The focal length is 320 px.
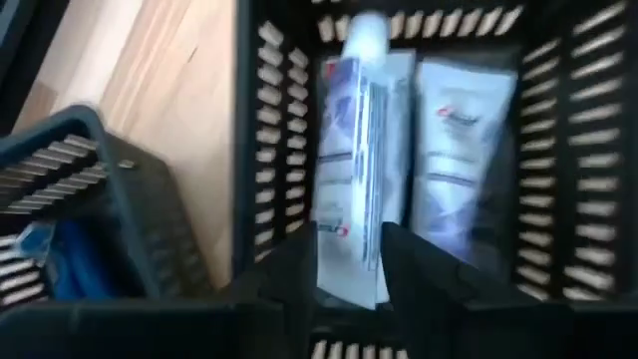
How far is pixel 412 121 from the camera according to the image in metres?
0.12

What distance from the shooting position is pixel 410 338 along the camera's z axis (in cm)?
8.3

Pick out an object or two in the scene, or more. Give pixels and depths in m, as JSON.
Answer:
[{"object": "white toothpaste tube", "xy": [351, 150], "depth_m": 0.119}]

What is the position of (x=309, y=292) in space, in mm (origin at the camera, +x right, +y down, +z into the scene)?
(-3, 30, 87)

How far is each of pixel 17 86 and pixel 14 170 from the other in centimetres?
7.5

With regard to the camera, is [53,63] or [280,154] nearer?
[280,154]

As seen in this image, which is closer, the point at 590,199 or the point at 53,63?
the point at 590,199

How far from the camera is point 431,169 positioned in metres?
0.12

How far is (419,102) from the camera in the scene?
0.12 m

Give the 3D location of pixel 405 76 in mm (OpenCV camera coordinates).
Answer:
(33, -41, 125)

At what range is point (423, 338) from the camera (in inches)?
2.91

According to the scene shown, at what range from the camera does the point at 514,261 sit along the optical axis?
0.13 metres

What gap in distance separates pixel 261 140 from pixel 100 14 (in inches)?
5.18

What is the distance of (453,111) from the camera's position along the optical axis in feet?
0.40

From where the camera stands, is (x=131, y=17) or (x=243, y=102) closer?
(x=243, y=102)

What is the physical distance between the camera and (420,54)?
0.13m

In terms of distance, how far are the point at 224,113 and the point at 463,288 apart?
0.423 feet

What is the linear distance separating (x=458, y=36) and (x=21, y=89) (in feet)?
0.70
